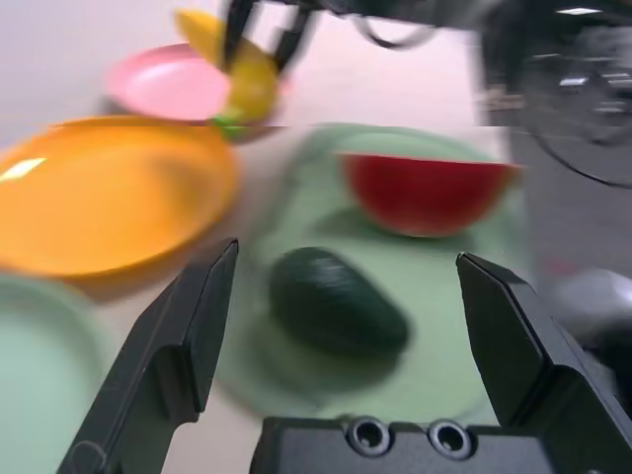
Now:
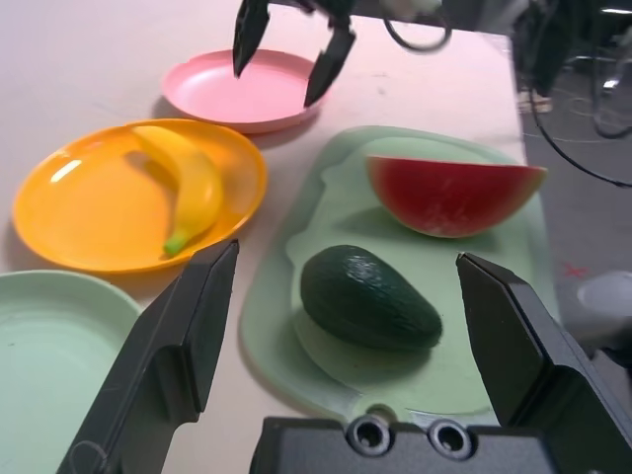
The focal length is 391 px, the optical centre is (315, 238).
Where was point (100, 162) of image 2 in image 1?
[57, 161]
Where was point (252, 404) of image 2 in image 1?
[215, 418]
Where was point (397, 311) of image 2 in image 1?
[367, 317]
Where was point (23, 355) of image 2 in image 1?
out of view
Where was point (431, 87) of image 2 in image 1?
[406, 83]
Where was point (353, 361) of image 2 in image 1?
[323, 369]
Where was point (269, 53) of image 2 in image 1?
hidden
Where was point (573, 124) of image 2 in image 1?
[547, 123]
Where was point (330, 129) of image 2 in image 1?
[303, 126]
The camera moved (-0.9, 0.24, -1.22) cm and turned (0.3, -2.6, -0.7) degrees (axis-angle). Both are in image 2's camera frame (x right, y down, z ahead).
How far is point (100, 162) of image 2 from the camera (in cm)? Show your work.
Match in image 1: (57, 161)
Lens distortion: small
Corrected for the turn = (57, 161) rotated by (-0.3, 2.6, 0.7) degrees = (83, 162)
Disparity in x = 83 - 100 = -17 px
Pixels from centre = 83 - 315 = -232 px
Depth = (focal length * move right - pixels from centre * move ahead) / disparity = (391 * (-0.9) - (-232) * (-1.22)) / (-17) = (-351.9 - 283.04) / (-17) = -634.94 / (-17) = 37.3 cm
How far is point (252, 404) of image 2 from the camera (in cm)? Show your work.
Match in image 1: (215, 418)
Lens distortion: small
Corrected for the turn = (215, 418) rotated by (-0.3, 2.6, 0.7) degrees = (231, 417)
Disparity in x = 231 - 252 = -21 px
Pixels from centre = 231 - 315 = -84 px
Depth = (focal length * move right - pixels from centre * move ahead) / disparity = (391 * (-0.9) - (-84) * (-1.22)) / (-21) = (-351.9 - 102.48) / (-21) = -454.38 / (-21) = 21.6 cm
